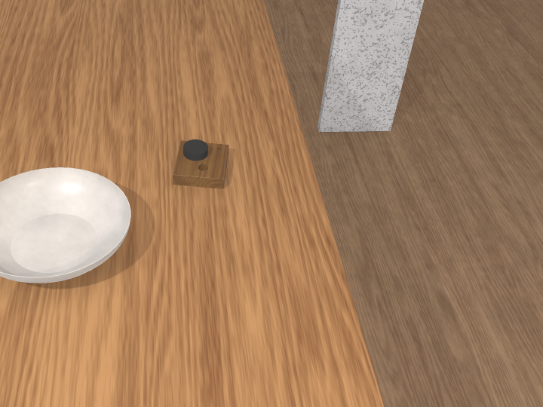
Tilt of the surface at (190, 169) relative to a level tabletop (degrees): 0
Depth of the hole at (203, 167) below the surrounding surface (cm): 1.1
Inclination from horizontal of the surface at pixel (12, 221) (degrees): 29
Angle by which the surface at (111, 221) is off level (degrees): 33
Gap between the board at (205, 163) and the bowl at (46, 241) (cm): 10.2
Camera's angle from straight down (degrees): 48
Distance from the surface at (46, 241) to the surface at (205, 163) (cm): 26.4
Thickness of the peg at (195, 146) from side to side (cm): 3.9
